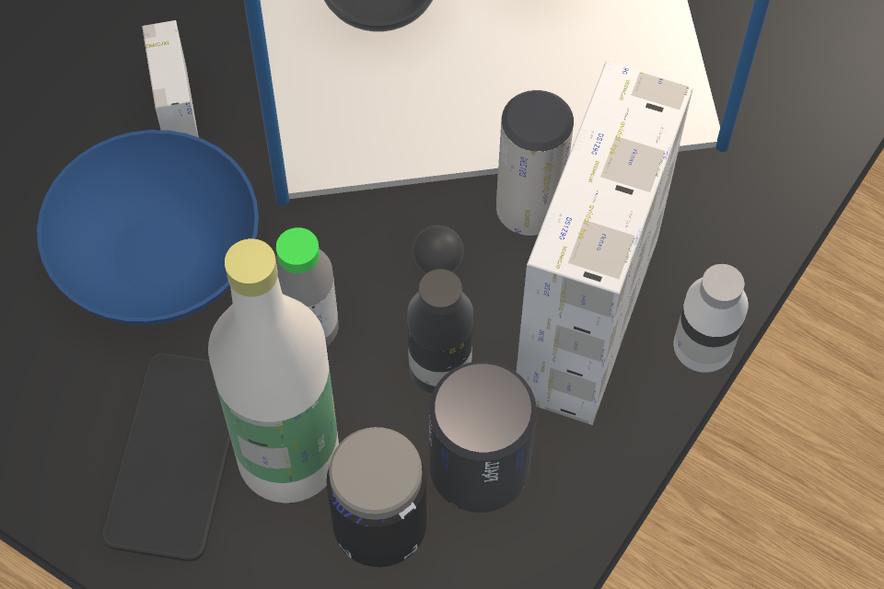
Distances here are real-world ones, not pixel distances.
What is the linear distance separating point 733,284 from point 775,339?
1088 millimetres

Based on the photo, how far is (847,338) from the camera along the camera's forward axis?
7.528ft

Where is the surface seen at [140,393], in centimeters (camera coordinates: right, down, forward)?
(-22.6, 7.4, 129.8)

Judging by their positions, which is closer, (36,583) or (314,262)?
(314,262)

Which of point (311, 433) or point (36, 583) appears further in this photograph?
point (36, 583)

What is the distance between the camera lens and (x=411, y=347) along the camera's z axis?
126.4 cm

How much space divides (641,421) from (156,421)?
362 mm

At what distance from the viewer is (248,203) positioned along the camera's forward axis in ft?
4.384

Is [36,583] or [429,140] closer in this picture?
[429,140]

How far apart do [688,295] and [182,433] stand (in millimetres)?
386

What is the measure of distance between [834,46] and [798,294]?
90.6 centimetres

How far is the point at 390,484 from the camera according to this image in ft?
3.791

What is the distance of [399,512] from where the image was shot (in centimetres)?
115.8

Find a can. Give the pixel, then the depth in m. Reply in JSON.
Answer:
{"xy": [481, 435], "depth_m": 1.173}

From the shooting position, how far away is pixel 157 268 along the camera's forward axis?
1.351 m

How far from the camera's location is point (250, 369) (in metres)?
1.086

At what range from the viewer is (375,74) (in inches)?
56.34

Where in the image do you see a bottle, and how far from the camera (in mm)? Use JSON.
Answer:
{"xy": [273, 380], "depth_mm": 1092}

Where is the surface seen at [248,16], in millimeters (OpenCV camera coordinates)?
(-130, -187, 1162)
